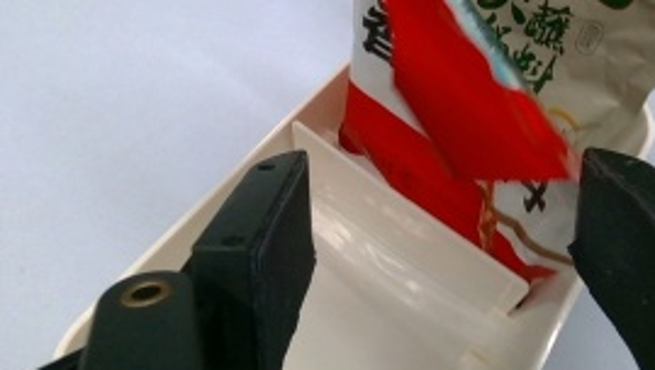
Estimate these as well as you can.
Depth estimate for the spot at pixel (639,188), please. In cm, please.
Its depth is about 7.7 cm.
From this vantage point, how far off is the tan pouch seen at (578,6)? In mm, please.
I'd say 196 mm.
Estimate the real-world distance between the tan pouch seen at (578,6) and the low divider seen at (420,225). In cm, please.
It's about 11.4 cm.
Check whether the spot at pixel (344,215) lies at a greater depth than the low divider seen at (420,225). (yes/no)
yes
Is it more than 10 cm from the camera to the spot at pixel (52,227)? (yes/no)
yes
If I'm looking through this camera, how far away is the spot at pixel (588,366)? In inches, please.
Roughly 10.1 in from the viewpoint.
